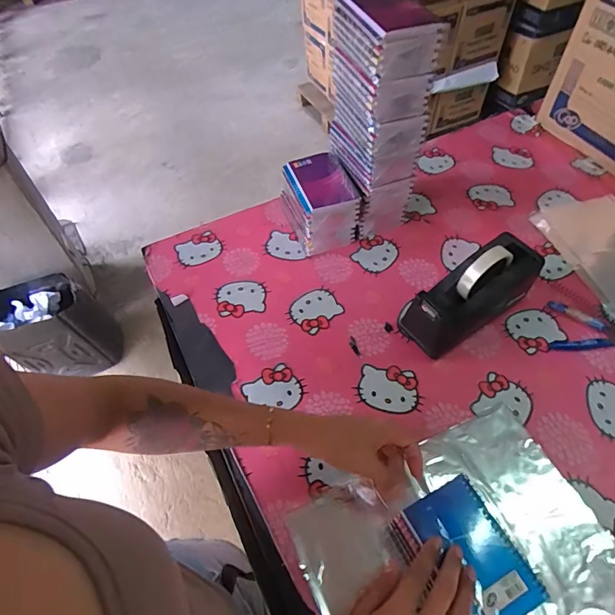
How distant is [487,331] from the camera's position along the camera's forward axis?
667 mm

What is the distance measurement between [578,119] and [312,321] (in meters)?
0.731

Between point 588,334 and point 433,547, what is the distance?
16.67 inches

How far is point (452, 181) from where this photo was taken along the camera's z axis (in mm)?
893

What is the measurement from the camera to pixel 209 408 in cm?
45.8

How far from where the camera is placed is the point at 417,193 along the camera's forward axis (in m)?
0.858

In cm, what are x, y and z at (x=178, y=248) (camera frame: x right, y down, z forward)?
(-23.7, -10.7, 79.8)

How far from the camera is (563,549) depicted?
498 mm

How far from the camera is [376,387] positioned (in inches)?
24.44

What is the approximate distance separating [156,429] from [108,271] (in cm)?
172.8

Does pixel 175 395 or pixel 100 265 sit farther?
pixel 100 265

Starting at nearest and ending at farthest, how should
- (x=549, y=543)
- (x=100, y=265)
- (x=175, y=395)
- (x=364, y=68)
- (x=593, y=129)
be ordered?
1. (x=175, y=395)
2. (x=549, y=543)
3. (x=364, y=68)
4. (x=593, y=129)
5. (x=100, y=265)

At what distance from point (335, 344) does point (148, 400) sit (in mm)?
313

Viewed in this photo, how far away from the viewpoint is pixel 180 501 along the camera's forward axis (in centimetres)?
142.0

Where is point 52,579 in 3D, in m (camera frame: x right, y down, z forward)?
(-0.125, 0.133, 0.213)

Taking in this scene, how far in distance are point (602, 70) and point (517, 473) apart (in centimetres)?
78.1

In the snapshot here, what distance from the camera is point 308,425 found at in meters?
0.472

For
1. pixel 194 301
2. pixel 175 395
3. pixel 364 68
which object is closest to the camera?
pixel 175 395

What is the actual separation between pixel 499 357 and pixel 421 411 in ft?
0.501

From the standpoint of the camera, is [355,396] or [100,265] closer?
[355,396]

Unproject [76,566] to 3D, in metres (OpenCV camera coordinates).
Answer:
(-0.119, 0.134, 0.225)

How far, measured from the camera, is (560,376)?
623 millimetres
